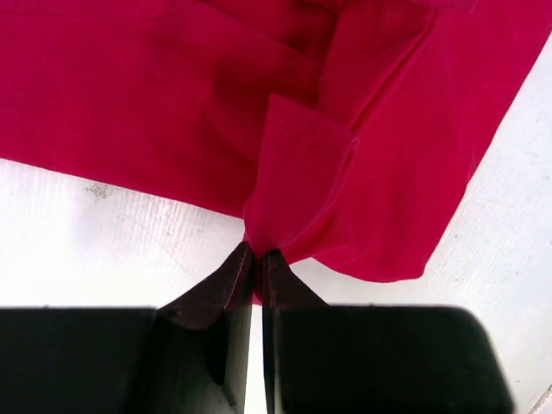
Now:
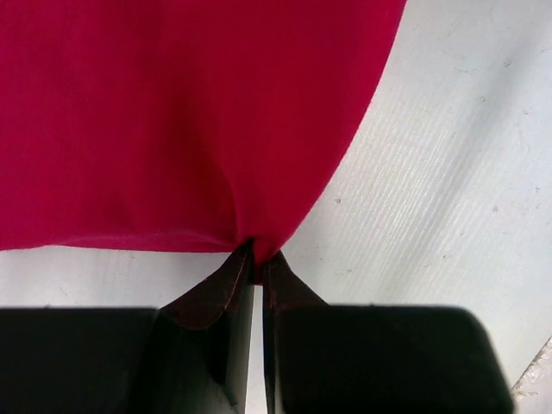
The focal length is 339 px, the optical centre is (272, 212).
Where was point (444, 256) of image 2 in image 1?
[514, 272]
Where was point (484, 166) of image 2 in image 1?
[543, 217]
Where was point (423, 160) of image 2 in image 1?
[505, 214]
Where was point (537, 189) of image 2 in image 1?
out of view
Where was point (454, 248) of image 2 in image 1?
[521, 268]
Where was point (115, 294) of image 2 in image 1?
[321, 291]
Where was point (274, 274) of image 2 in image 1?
on the gripper
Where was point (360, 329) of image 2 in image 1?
on the gripper
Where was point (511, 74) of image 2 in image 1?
out of view
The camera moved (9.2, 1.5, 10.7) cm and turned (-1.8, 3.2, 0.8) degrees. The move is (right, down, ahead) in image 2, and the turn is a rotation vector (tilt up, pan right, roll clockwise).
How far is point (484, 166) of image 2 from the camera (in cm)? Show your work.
Same point in image 1: (543, 217)
Lens distortion: small
With the camera's turn undone = (543, 217) rotated by (1.8, -3.2, -0.8) degrees = (513, 203)
Shift in y = 203 - 166 = 37 px
Pixels from centre = 203 - 212 = -9 px
Depth = (focal length * move down - pixels from centre * move ahead) / shift = (339 * 1.5 - (-9) * 10.7) / 37 = (508.5 - (-96.3)) / 37 = 604.8 / 37 = 16.3 cm
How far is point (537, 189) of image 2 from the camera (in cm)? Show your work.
Same point in image 1: out of view, so can't triangulate
Estimated depth ~ 17.5 cm
